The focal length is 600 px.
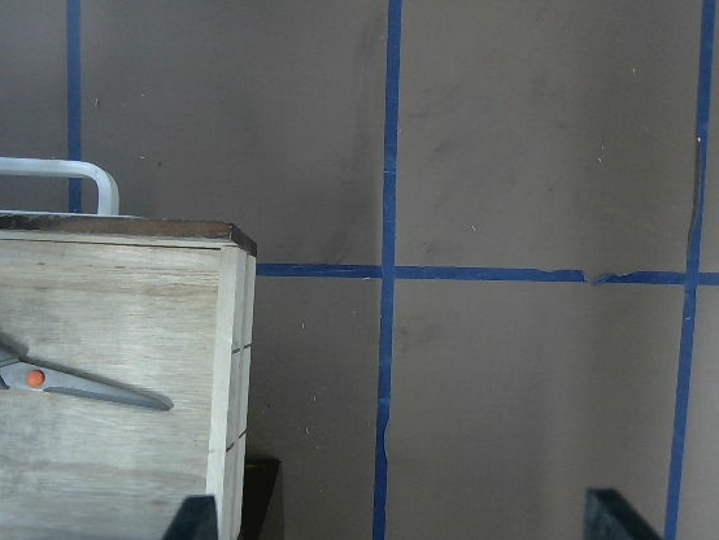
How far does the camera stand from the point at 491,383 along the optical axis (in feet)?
1.569

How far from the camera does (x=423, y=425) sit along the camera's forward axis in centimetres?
48.0

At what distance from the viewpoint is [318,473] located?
482 millimetres

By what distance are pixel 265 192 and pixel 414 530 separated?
0.973 ft

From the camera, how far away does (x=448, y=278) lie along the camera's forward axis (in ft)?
1.549

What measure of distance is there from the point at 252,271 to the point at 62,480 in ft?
0.553

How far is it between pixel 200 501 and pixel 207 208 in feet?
1.160

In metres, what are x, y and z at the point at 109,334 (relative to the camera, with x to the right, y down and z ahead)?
(-0.151, 0.039, 0.361)

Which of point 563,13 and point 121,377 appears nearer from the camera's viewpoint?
point 121,377

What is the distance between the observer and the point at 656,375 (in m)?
0.479

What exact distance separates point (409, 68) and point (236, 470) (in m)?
0.312

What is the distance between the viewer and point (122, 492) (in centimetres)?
35.4

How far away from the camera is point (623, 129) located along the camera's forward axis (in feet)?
1.527

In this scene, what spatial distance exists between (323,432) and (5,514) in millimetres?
223

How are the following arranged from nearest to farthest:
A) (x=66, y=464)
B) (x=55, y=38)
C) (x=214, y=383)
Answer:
1. (x=214, y=383)
2. (x=66, y=464)
3. (x=55, y=38)

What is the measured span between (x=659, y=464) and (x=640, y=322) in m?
0.117

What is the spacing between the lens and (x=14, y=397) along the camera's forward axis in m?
0.358

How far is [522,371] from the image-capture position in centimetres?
47.8

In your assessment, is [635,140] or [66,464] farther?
[635,140]

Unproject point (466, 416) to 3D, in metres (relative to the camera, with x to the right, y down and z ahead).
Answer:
(0.085, 0.117, 0.480)

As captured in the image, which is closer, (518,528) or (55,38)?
(55,38)

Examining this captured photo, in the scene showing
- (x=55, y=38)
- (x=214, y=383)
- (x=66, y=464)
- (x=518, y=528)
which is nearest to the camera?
(x=214, y=383)

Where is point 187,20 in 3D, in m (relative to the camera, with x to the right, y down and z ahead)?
(-0.129, -0.188, 0.456)
